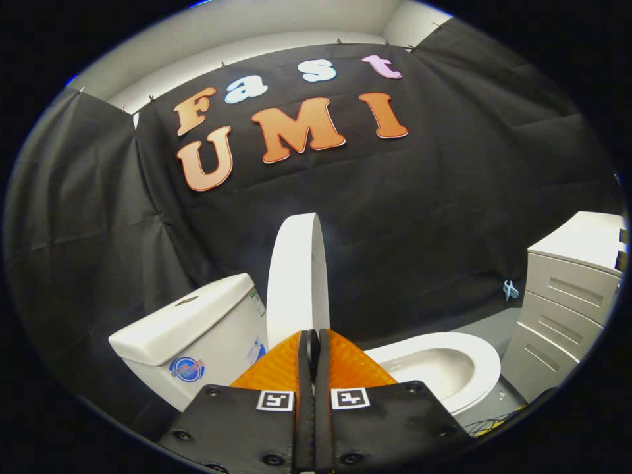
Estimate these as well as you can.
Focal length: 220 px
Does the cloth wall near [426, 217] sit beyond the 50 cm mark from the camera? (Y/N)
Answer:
Y
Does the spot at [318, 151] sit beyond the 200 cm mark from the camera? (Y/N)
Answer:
N
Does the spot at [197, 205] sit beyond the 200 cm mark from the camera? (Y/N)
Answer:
N
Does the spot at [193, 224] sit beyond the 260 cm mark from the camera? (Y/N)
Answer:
N
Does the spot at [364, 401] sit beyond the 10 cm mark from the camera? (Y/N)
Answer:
N
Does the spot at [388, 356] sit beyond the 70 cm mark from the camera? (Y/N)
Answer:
N
